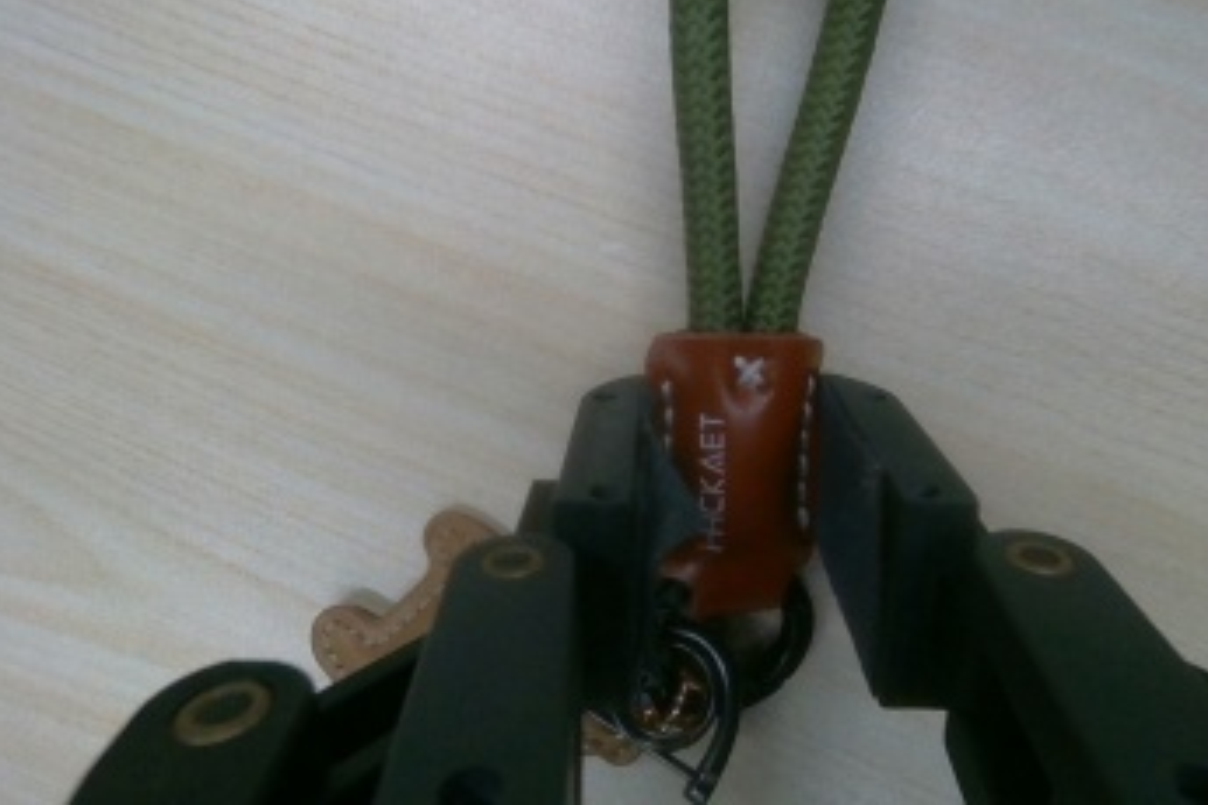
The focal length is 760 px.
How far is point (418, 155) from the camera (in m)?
0.118
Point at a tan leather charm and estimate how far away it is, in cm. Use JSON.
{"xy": [730, 376], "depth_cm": 9.3}
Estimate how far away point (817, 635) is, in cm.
11.1
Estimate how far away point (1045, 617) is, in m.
0.062
